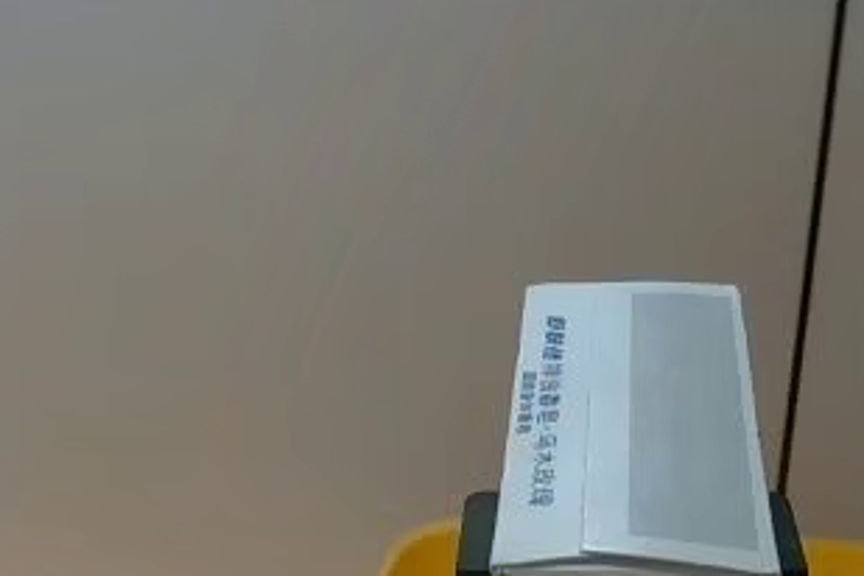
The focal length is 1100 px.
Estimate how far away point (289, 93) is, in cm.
39.6
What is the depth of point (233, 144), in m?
0.402
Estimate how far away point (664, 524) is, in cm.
14.2
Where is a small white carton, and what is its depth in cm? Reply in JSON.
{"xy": [633, 532], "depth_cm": 14.2}
